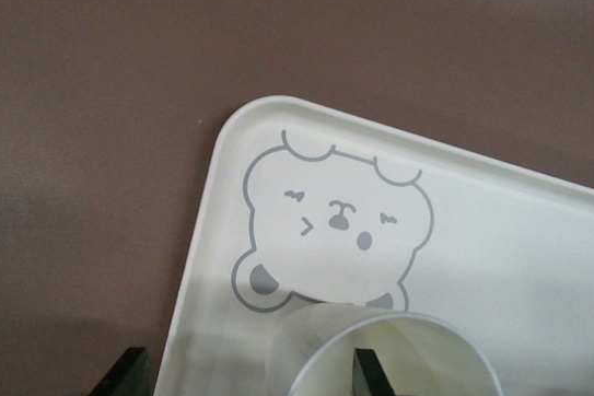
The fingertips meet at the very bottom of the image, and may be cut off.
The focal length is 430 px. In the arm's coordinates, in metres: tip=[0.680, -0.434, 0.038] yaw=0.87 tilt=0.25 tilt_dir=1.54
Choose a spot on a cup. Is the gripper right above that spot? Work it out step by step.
Cup: pixel (430, 363)
Going straight down, the gripper lands at: (250, 378)
Offset right in the picture ≈ 0.075 m
Offset up in the picture ≈ 0.001 m
Picture right, in the arm's axes = (cos(yaw), sin(yaw)) = (cos(0.87), sin(0.87)) = (0.645, 0.764)
Picture up, in the arm's axes = (-sin(yaw), cos(yaw)) = (-0.764, 0.645)
Move = offset right × picture right + offset up × picture up = 0.075 × (0.645, 0.764) + 0.001 × (-0.764, 0.645) = (0.048, 0.058) m
New position = tip + move = (0.680, -0.434) + (0.048, 0.058) = (0.728, -0.376) m
Distance to move = √(0.048² + 0.058²) = 0.075 m
Lined up (within 0.02 m)? 0.075 ≥ 0.02, so no
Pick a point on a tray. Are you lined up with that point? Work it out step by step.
Tray: pixel (333, 207)
Going straight down, the gripper lands at: (250, 378)
Offset right in the picture ≈ 0.048 m
Offset up in the picture ≈ 0.070 m
Picture right, in the arm's axes = (cos(yaw), sin(yaw)) = (cos(0.87), sin(0.87)) = (0.645, 0.764)
Picture up, in the arm's axes = (-sin(yaw), cos(yaw)) = (-0.764, 0.645)
Move = offset right × picture right + offset up × picture up = 0.048 × (0.645, 0.764) + 0.070 × (-0.764, 0.645) = (-0.023, 0.082) m
New position = tip + move = (0.680, -0.434) + (-0.023, 0.082) = (0.657, -0.352) m
Distance to move = √((-0.023)² + 0.082²) = 0.085 m
Lined up (within 0.02 m)? 0.085 ≥ 0.02, so no
